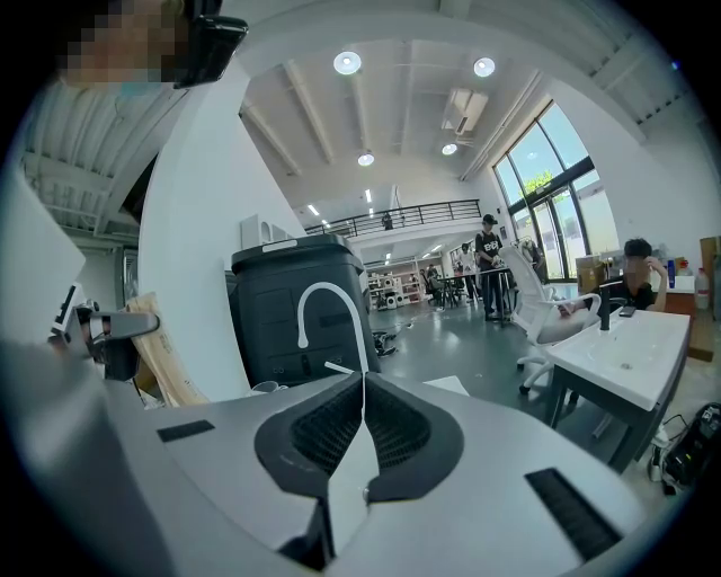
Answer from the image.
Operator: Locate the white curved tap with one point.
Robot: <358, 330>
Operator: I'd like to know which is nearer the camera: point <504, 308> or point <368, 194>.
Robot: point <504, 308>
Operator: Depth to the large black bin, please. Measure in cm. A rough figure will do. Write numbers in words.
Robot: sixty centimetres
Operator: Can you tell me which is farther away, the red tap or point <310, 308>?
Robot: not in frame
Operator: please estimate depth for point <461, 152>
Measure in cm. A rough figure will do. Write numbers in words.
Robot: four hundred thirty-nine centimetres
